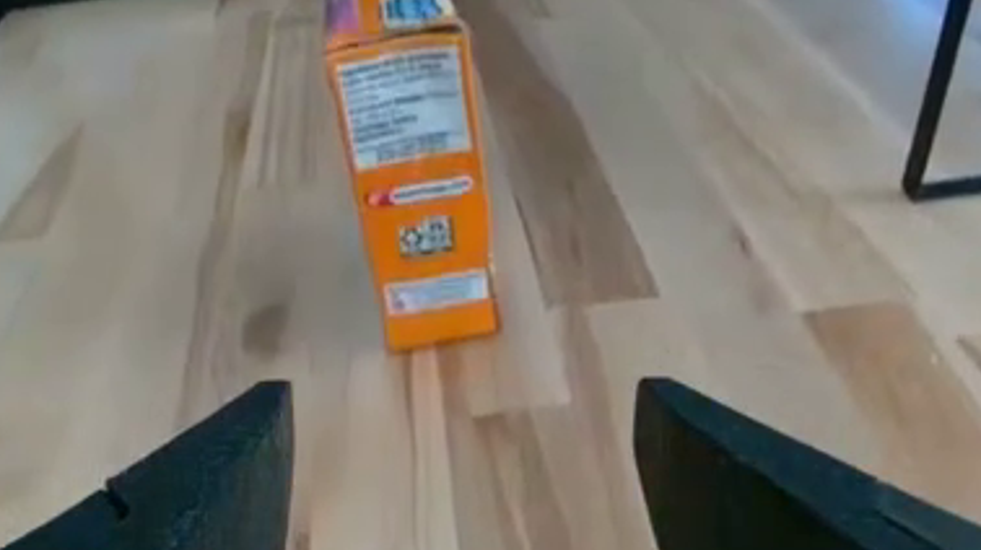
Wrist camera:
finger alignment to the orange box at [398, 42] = 1.0 cm left; 3.2 cm up
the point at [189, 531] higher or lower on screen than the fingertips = lower
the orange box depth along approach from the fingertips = 15.2 cm
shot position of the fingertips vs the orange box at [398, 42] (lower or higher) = lower
